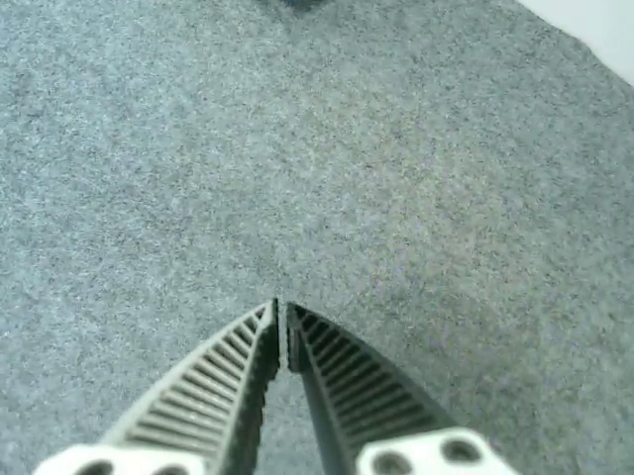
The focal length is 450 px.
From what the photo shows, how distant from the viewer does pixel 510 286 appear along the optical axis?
316 mm

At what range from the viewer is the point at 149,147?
0.315 m

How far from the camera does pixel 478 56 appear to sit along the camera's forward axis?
14.87 inches

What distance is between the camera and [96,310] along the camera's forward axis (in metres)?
0.277

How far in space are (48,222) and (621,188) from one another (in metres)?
0.421

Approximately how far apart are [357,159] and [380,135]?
0.029 metres

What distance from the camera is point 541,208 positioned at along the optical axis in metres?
0.339

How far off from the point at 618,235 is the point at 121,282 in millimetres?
359

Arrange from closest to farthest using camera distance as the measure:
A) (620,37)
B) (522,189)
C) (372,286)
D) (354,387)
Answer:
1. (354,387)
2. (372,286)
3. (522,189)
4. (620,37)

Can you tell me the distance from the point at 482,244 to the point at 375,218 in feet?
0.263

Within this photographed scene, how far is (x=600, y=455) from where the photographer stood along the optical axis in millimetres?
287

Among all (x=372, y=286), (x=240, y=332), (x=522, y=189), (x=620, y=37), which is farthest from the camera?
(x=620, y=37)

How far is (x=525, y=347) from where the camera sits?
303 millimetres

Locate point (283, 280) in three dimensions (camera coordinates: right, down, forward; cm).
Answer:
(-2.1, 2.8, 29.7)

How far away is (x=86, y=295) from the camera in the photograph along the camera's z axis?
0.916 ft

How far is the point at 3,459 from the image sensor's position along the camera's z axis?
246 millimetres

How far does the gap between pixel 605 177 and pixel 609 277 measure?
0.083 meters

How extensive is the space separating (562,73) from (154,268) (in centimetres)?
36.6

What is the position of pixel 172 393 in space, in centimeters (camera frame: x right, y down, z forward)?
(-2.9, 3.2, 9.1)

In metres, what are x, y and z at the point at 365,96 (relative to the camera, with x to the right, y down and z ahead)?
(0.039, -0.111, 0.350)

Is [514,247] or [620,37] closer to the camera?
[514,247]

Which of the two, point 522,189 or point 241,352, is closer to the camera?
point 241,352

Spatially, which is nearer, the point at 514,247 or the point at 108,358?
the point at 108,358
